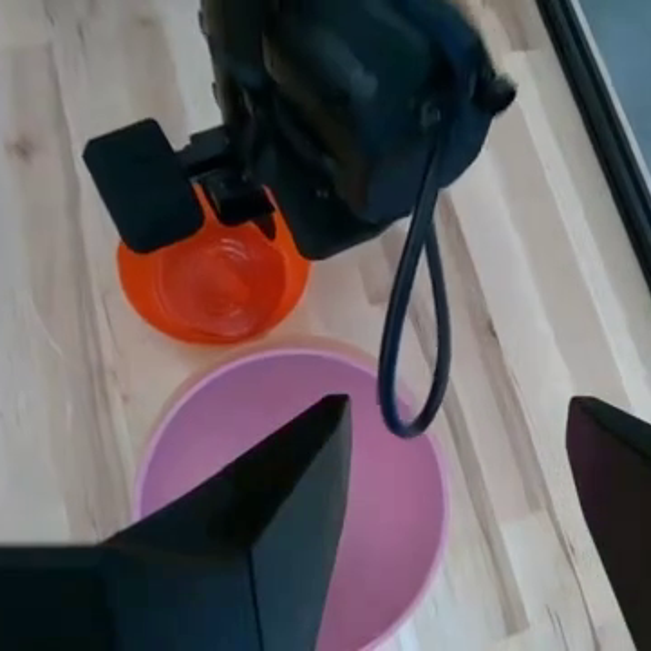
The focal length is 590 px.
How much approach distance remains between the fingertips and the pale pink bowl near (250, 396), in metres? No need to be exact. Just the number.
0.20
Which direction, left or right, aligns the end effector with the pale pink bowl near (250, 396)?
left
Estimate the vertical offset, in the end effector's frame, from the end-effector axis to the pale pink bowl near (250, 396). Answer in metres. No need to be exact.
0.10 down
